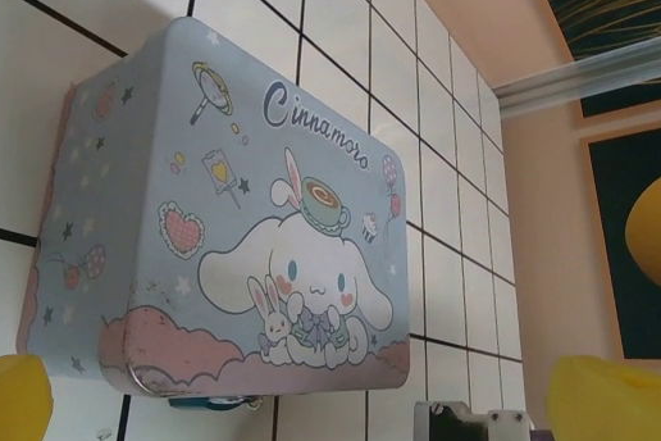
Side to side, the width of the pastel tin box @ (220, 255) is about 12.8 cm.
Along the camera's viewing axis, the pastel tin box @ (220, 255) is 17.4 cm out.
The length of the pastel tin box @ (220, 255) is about 18.0 cm.
